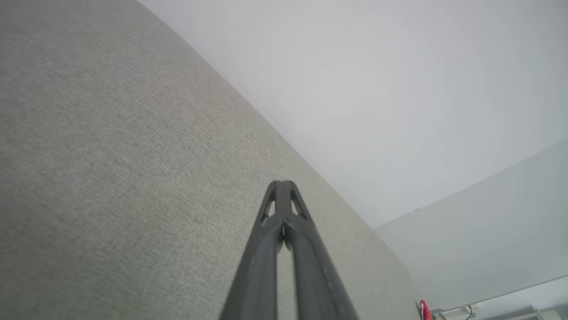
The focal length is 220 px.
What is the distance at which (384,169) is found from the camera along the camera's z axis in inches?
27.80

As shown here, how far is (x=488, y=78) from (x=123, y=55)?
2.505 ft

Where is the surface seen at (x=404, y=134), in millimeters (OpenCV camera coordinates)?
(360, -60, 623)

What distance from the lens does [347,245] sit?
36.8 centimetres

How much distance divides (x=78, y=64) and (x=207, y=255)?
22.3cm

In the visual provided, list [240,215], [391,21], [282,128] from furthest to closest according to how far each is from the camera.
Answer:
[282,128]
[391,21]
[240,215]

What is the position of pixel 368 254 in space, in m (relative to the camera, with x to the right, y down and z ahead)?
(0.167, 0.191, 0.409)

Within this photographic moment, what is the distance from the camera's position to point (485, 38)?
465mm

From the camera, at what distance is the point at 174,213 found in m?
0.188

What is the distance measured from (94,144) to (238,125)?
0.642 feet

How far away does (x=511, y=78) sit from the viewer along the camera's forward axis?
50.7 cm

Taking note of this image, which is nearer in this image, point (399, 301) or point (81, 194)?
point (81, 194)

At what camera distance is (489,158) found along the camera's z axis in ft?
2.106

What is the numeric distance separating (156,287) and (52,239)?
7.3 centimetres

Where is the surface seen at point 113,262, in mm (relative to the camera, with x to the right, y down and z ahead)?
(-114, 74, 143)

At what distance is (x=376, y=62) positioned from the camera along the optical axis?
0.533 meters

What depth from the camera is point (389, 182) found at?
2.412ft

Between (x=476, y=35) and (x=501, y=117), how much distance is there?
25.4cm

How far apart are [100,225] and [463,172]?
0.898 m

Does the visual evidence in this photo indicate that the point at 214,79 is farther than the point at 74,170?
Yes

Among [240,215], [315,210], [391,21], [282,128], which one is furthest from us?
[282,128]

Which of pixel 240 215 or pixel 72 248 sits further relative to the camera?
pixel 240 215

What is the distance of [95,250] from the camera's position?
13.9 cm
